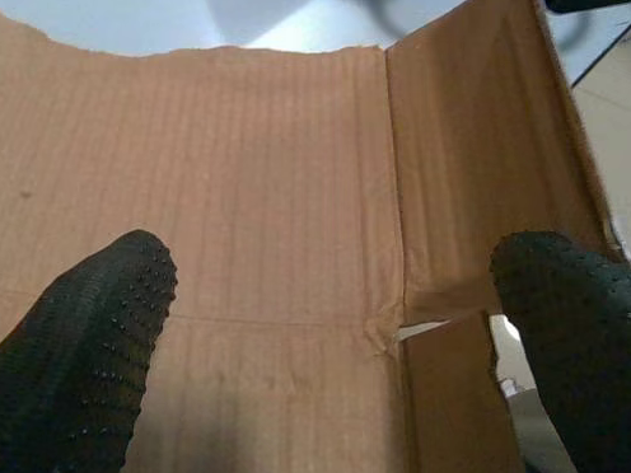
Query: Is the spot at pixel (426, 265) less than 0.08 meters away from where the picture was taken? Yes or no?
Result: no
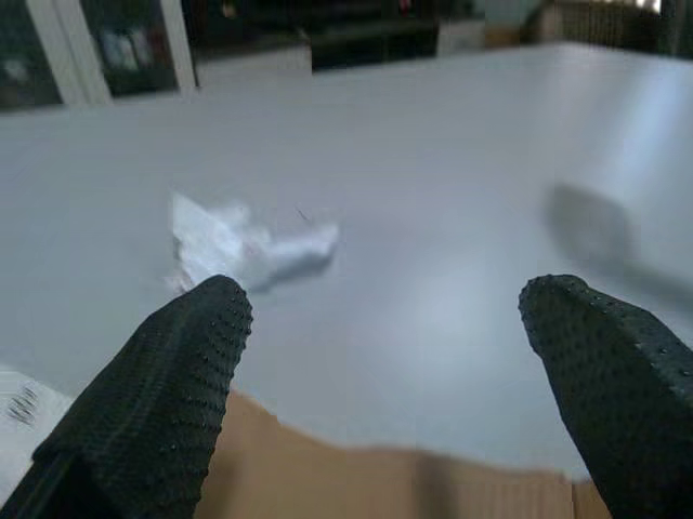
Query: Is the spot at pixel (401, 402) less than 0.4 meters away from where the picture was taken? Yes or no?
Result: yes
